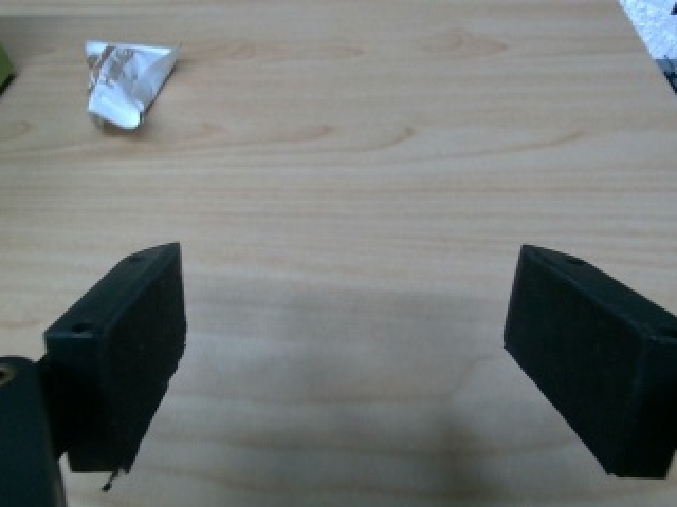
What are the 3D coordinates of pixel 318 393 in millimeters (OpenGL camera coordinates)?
(-6, -38, -126)

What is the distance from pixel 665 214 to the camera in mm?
163

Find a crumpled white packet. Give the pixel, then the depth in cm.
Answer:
[125, 81], 18.6 cm

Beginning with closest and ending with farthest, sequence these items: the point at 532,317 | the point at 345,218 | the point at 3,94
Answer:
the point at 532,317
the point at 345,218
the point at 3,94

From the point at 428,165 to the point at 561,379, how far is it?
0.354 ft

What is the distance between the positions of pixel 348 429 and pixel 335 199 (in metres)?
0.080

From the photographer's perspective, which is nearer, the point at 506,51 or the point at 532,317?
the point at 532,317

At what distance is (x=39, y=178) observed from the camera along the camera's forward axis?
0.174 metres

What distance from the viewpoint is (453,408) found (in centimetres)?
12.4

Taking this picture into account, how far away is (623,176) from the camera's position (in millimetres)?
173

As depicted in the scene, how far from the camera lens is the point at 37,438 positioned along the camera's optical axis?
0.162ft

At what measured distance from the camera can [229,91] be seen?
205 mm

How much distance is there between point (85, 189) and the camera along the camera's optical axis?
17.0 cm

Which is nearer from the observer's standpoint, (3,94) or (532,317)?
(532,317)

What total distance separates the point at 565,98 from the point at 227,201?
0.147 m

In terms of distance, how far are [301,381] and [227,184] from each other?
0.082 m

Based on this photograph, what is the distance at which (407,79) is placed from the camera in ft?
0.685

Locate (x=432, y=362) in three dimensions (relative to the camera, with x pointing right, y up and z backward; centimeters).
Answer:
(2.6, -3.1, -13.2)
